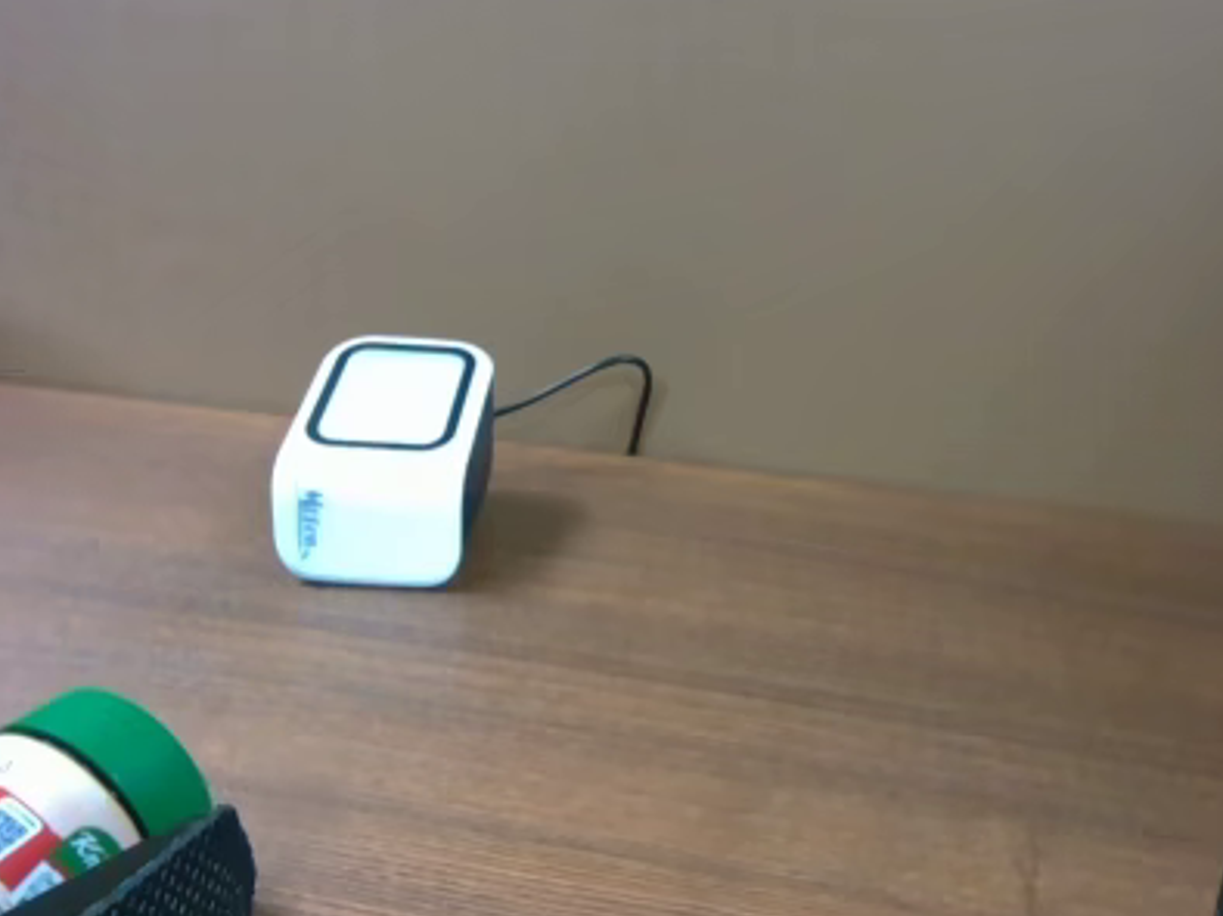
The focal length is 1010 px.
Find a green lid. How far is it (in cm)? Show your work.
Position in the image: (94, 721)
Edges: (100, 778), (148, 713)
Size in pixels = √((148 − 100)² + (778 − 713)²) = 81 px
Real size ≈ 2.2 cm
Distance = focal length × real size ÷ size in pixels = 1010 × 2.2 ÷ 81 = 27.4 cm
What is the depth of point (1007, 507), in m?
0.620
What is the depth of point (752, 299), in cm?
59.4
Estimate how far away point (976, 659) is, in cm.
46.6
